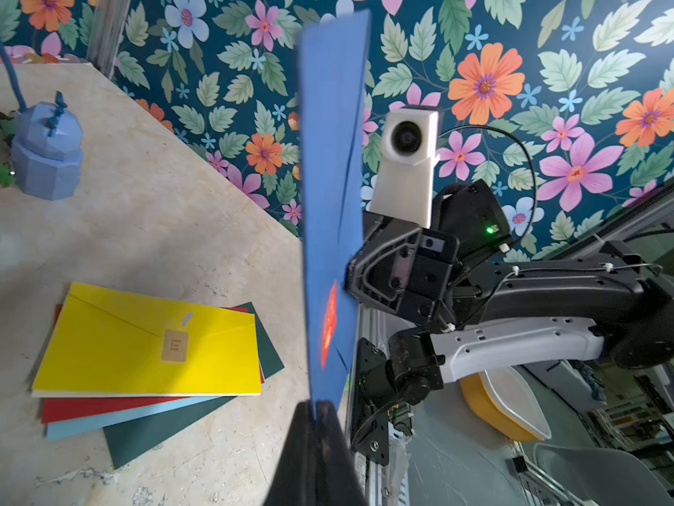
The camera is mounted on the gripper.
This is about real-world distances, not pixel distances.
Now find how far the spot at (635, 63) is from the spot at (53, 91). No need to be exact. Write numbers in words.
thirty-seven inches
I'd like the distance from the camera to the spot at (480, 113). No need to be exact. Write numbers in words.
twenty-one inches
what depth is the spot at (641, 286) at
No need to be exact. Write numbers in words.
twelve inches
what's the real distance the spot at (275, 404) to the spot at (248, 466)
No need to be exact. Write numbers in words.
three inches
